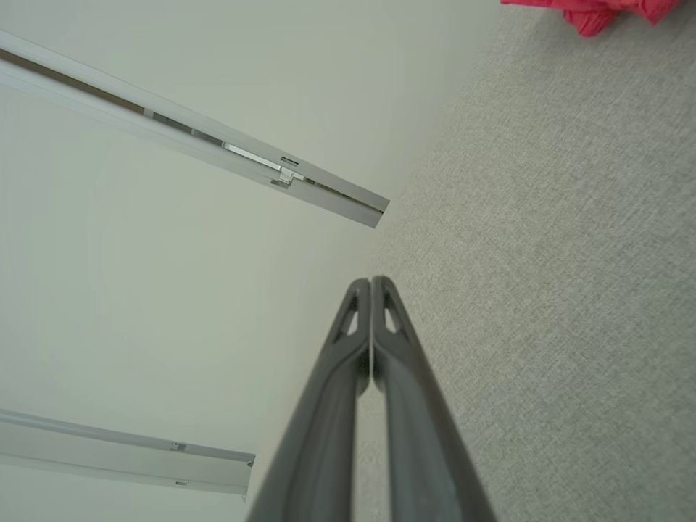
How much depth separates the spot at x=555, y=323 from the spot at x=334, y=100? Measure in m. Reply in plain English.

The spot at x=334, y=100 sits deeper in the scene than the spot at x=555, y=323, by 0.486 m.

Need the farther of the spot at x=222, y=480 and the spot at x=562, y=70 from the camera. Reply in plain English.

Looking at the spot at x=222, y=480 and the spot at x=562, y=70, the one further back is the spot at x=222, y=480.

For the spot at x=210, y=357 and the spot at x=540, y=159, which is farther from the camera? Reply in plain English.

Comparing the spot at x=540, y=159 and the spot at x=210, y=357, the more distant object is the spot at x=210, y=357.

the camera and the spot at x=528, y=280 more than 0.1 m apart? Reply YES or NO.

YES

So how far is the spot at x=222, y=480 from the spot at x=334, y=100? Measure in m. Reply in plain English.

The segment joining the spot at x=222, y=480 and the spot at x=334, y=100 has a length of 1.237 m.

